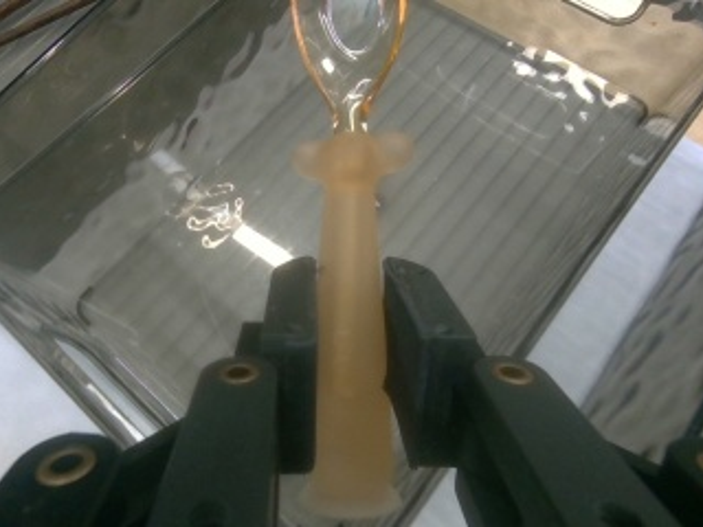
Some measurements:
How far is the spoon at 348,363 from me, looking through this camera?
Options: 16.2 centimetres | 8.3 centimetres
8.3 centimetres
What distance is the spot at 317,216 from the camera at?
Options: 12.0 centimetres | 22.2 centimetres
22.2 centimetres
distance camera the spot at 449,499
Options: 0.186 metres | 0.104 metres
0.186 metres
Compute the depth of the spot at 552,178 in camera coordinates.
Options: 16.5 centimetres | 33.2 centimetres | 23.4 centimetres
23.4 centimetres
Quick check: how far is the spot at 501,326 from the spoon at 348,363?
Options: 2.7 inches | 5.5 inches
5.5 inches
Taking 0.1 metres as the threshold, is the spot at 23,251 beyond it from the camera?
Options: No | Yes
Yes
